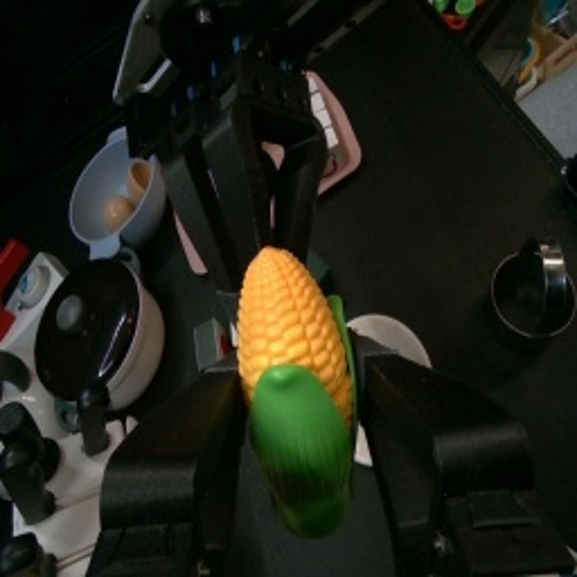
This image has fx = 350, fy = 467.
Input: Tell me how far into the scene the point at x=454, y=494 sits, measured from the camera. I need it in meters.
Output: 0.071 m
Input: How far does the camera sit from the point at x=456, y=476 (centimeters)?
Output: 7.1 cm
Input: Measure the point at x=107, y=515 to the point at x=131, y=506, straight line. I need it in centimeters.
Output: 0.5 cm
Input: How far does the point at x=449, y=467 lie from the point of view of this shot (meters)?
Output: 0.071 m
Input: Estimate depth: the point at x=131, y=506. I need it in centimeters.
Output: 6.9 cm
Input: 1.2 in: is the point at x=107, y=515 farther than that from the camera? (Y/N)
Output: Y
